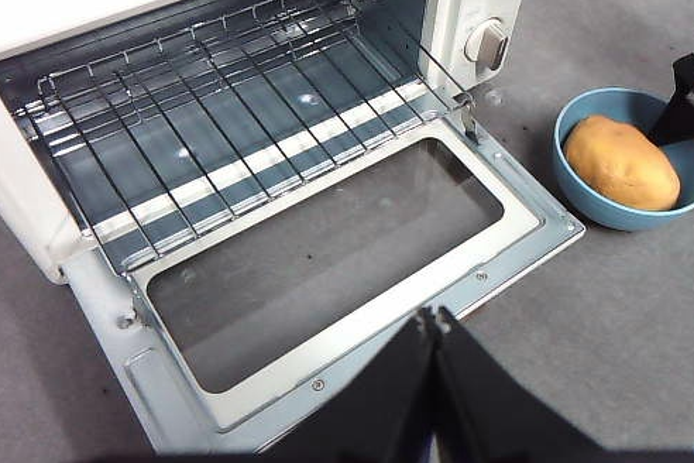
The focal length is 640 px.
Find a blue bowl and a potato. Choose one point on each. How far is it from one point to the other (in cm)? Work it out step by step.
Blue bowl: pixel (693, 158), depth: about 48.7 cm
Potato: pixel (614, 158), depth: about 46.2 cm
Gap across the image: about 6.7 cm
Depth gap = 48.7 - 46.2 = 2.5 cm
Distance = sqrt(gap across the image^2 + depth gap^2) = sqrt(6.7^2 + 2.5^2) = 7.2 cm
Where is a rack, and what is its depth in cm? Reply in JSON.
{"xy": [210, 130], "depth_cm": 47.6}
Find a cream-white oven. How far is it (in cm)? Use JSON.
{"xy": [301, 212], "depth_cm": 47.8}
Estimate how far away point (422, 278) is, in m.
0.41
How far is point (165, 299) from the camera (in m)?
0.42
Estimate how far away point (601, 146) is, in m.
0.47
